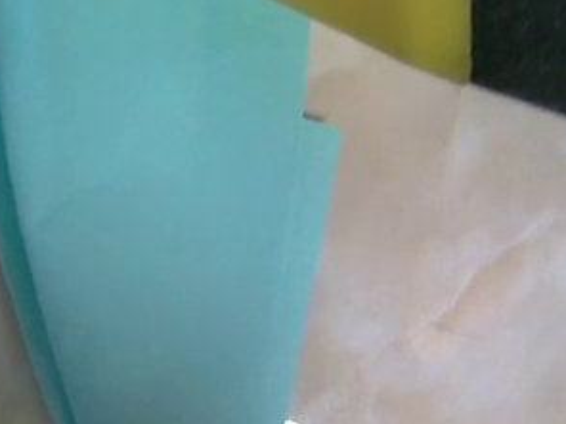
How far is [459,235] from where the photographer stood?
111 millimetres

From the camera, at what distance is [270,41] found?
3.62 inches

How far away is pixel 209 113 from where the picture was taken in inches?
3.44

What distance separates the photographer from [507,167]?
117 millimetres

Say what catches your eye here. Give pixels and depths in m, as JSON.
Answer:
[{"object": "turquoise paper", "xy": [176, 268], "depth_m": 0.086}]

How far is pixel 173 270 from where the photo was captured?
0.280 ft

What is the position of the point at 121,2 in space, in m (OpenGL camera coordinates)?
(-0.017, 0.021, -0.082)

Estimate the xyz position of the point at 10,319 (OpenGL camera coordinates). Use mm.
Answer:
(-27, -11, -75)

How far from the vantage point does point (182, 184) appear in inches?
3.38

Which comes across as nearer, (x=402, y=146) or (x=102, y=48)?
(x=102, y=48)

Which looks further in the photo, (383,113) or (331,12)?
(383,113)

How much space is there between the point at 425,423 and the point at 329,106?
4.8cm

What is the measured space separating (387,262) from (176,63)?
39 millimetres

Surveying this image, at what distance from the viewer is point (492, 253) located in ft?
0.379

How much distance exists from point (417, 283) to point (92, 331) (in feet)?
0.157

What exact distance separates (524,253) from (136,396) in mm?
68

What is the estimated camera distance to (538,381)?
12.3 cm
